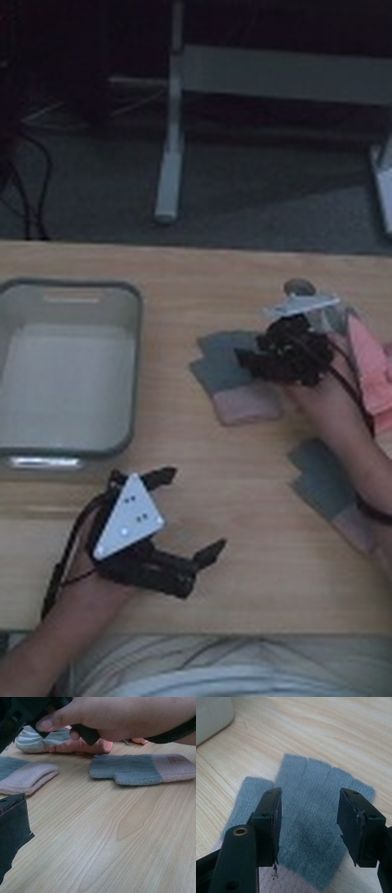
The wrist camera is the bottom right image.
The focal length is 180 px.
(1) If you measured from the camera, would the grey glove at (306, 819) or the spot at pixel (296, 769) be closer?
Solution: grey glove at (306, 819)
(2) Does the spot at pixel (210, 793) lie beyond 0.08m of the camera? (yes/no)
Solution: yes
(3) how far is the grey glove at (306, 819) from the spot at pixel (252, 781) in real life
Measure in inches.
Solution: 2.6
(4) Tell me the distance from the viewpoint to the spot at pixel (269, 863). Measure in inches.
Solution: 3.0
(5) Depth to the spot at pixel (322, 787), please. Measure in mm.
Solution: 163
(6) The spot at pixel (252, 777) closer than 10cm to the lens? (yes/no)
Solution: no
